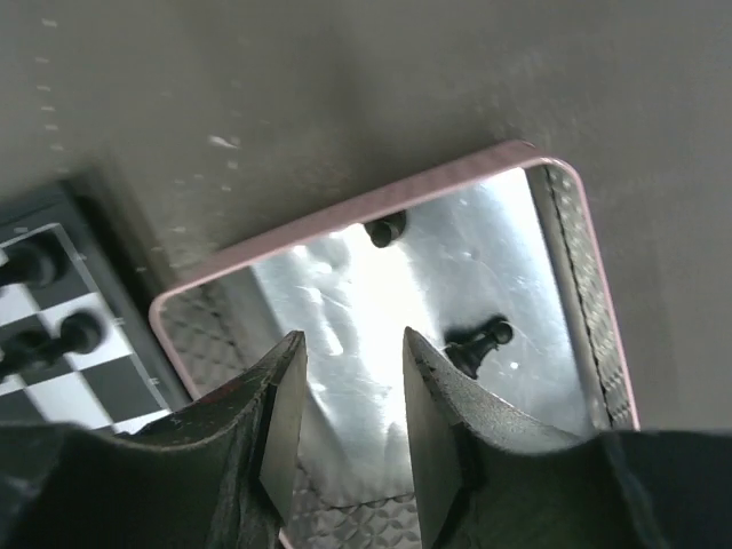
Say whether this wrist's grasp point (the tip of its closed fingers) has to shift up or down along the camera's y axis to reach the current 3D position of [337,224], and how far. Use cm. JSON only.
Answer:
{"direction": "up", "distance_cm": 4.0}

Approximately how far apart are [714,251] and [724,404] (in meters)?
0.084

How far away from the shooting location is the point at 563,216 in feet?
0.608

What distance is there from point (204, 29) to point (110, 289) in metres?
0.125

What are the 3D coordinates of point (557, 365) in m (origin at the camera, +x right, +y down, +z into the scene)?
(0.096, 0.043, 0.222)

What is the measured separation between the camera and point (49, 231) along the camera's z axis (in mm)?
205

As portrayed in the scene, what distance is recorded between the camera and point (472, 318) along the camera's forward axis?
219 millimetres

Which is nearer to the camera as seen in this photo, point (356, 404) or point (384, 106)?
point (384, 106)

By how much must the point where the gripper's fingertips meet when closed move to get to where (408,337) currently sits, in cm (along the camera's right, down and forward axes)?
(1.7, -0.2, -1.4)

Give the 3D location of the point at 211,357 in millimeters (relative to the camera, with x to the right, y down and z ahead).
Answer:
(-74, 38, 213)

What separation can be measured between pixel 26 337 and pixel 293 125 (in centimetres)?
17.3

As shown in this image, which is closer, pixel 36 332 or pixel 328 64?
pixel 328 64

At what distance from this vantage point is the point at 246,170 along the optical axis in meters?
0.206

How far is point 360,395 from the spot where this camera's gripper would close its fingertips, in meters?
0.102

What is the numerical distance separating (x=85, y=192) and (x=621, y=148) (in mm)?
248

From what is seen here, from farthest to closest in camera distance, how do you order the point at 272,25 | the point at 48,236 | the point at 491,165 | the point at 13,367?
the point at 13,367, the point at 48,236, the point at 272,25, the point at 491,165

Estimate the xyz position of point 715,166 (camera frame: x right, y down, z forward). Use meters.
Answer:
(0.146, -0.047, 0.186)

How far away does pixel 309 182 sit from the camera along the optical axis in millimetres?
205

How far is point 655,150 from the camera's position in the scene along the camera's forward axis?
18.6 cm

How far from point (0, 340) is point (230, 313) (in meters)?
0.120

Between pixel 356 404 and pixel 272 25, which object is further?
pixel 356 404

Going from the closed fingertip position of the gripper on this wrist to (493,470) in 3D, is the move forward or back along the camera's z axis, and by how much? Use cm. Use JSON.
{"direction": "back", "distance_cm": 10.0}

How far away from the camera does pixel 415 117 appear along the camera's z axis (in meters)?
0.191

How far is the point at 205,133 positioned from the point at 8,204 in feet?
0.374

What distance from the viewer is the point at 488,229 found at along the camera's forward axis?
0.202 metres

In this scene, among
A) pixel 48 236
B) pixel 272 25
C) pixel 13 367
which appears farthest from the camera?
pixel 13 367

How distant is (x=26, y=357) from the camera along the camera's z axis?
226 mm
